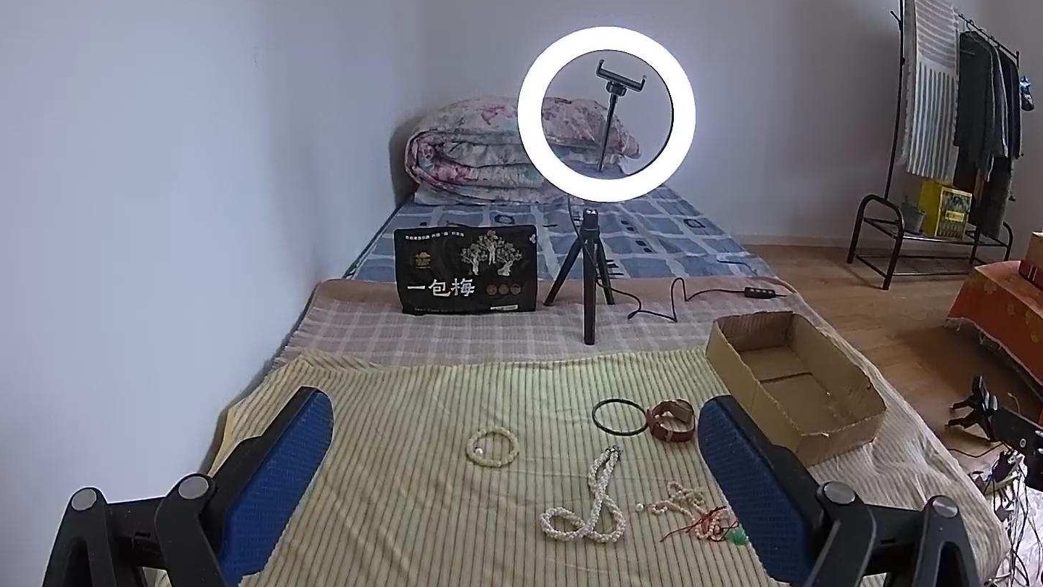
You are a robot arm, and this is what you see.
Is the black printed bag at (468,271) narrow enough relative to a 9 centimeters gripper opening? Write 1 for yes and 0 for no. Answer: 0
The location of the tripod at (590,276): how do I move the yellow striped cloth at (436,572) there, using the camera's left/right, up/down and forward/back? Measure in centimetres. Count right and down and forward as positive. Answer: (19, -25, 36)
Looking at the yellow striped cloth at (436,572), would the black printed bag at (468,271) have to come closer to the camera or go farther from it to end up there? Answer: closer
If the robot picked up the yellow striped cloth at (436,572) and carried it to the empty cardboard box at (791,384), would that object end up farther from the camera or closer to it than where it started? Answer: farther
